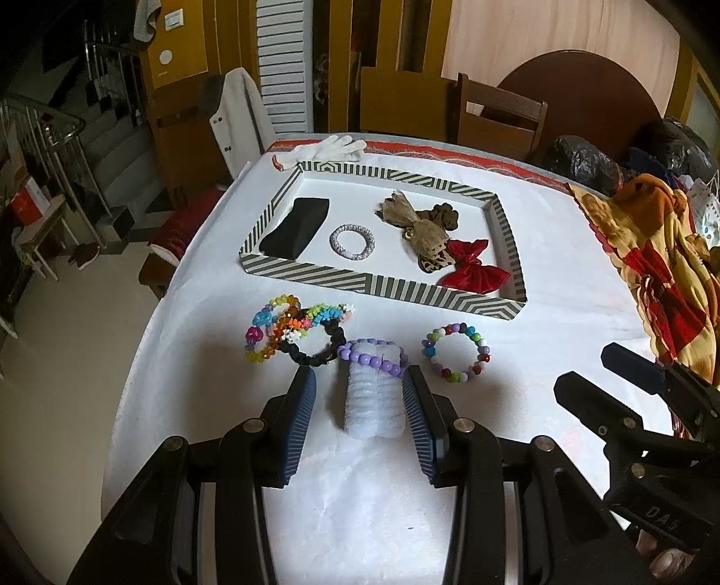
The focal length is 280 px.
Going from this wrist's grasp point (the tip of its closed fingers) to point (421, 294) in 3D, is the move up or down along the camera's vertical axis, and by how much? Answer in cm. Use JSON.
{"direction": "up", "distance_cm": 4.4}

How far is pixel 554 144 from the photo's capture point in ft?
2.27

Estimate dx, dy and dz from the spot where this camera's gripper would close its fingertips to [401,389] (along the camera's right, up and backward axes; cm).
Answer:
(3.4, -3.8, -8.9)

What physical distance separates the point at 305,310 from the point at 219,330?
0.10 metres

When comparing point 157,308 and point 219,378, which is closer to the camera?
point 219,378

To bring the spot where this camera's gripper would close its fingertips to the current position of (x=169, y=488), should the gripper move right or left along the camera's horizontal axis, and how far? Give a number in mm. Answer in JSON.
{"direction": "left", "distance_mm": 48}

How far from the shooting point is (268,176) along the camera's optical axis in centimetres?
45.0

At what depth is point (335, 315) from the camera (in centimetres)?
27.2

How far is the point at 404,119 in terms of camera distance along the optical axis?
34.47 inches

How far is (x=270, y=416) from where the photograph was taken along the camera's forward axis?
3.31 inches

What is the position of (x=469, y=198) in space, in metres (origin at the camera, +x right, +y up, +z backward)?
(0.179, 0.172, -0.410)

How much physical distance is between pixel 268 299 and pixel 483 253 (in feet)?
0.95

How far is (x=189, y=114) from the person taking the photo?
2.281 feet

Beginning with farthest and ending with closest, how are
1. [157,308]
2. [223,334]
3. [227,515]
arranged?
1. [157,308]
2. [223,334]
3. [227,515]

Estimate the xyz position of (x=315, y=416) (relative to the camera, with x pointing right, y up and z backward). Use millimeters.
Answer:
(-41, -101, -228)

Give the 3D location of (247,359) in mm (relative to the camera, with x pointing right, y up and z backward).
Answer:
(-113, -57, -254)

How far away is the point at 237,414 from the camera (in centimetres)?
22.3

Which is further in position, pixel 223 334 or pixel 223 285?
pixel 223 285

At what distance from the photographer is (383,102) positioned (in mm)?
832

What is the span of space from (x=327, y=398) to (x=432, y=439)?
179 millimetres

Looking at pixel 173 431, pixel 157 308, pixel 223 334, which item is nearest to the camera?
pixel 173 431

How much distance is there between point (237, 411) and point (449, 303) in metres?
0.24

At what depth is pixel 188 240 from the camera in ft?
2.63

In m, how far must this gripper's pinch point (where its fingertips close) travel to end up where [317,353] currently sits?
0.14

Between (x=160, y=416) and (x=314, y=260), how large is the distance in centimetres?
25.4

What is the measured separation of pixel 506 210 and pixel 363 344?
385 mm

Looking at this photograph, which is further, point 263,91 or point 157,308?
point 263,91
